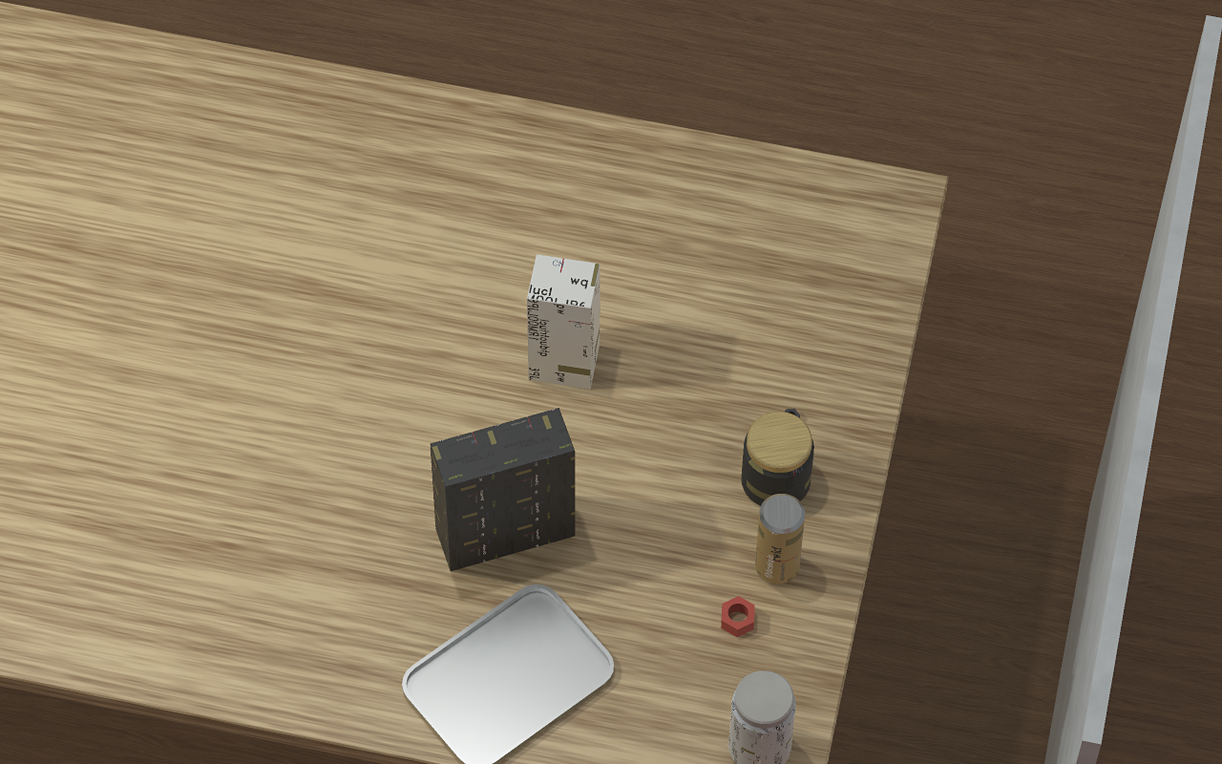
pixel column 474, row 690 camera distance: 4.51 meters
the nut seen at column 741, row 607 depth value: 4.56 meters
Distance (the box seen at column 503, row 489, the nut seen at column 741, row 607): 0.33 meters
